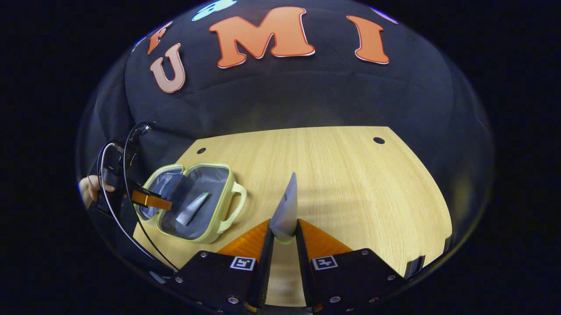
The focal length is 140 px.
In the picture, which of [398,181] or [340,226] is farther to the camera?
[398,181]

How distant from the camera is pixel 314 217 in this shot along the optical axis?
31.5 centimetres

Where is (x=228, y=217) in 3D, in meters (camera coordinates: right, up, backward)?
(-0.141, -0.168, -0.334)

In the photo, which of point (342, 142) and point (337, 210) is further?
point (342, 142)

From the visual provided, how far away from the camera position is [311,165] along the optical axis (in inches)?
18.16

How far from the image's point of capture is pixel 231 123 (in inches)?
25.46

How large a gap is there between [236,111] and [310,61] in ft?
1.333

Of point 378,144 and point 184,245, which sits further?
point 378,144

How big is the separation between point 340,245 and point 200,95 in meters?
0.721

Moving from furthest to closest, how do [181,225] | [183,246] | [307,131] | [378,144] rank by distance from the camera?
[307,131] → [378,144] → [181,225] → [183,246]

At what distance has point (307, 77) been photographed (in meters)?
0.433

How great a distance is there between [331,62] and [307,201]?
0.543 meters

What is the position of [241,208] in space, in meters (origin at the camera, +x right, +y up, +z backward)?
(-0.093, -0.124, -0.311)

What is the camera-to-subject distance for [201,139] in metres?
0.763

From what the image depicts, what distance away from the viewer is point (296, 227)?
129 millimetres

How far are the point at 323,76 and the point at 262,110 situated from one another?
1.000 feet

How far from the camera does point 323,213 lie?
1.049 feet

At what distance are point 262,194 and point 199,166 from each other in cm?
26.0

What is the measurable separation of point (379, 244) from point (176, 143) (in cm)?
106.9

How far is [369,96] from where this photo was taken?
0.456m

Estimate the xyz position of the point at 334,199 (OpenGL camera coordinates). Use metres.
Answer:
(0.144, -0.113, -0.346)

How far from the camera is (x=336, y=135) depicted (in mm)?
576

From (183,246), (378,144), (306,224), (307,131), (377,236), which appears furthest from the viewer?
(307,131)
